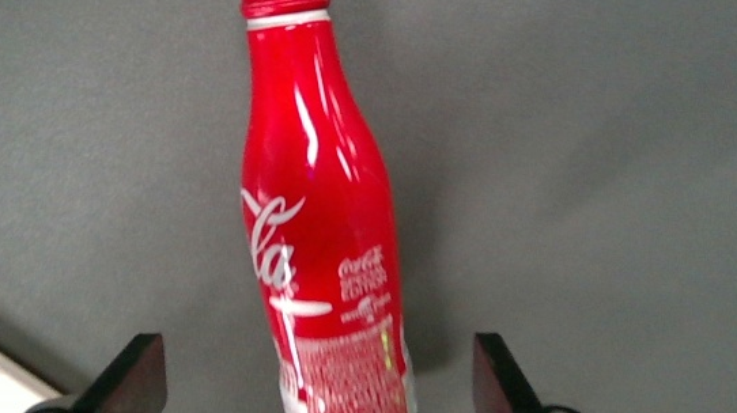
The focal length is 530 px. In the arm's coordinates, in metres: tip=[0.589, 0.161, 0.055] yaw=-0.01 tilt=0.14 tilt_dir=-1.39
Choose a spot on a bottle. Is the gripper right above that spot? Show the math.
Bottle: at (317, 193)
Going straight down, the gripper lands at: (314, 316)
Error right in the picture ≈ 0.002 m
Error up in the picture ≈ 0.042 m
Picture right, in the arm's axes = (cos(yaw), sin(yaw)) = (cos(-0.01), sin(-0.01)) = (1.000, -0.010)
Picture up, in the arm's axes = (-sin(yaw), cos(yaw)) = (0.010, 1.000)
Move = error right * picture right + error up * picture up = 0.002 * (1.000, -0.010) + 0.042 * (0.010, 1.000) = (0.002, 0.042) m
New position = tip + move = (0.589, 0.161) + (0.002, 0.042) = (0.591, 0.203) m
Distance to move = sqrt(0.002^2 + 0.042^2) = 0.042 m
Lined up (within 0.02 m)? 0.042 >= 0.02, so no
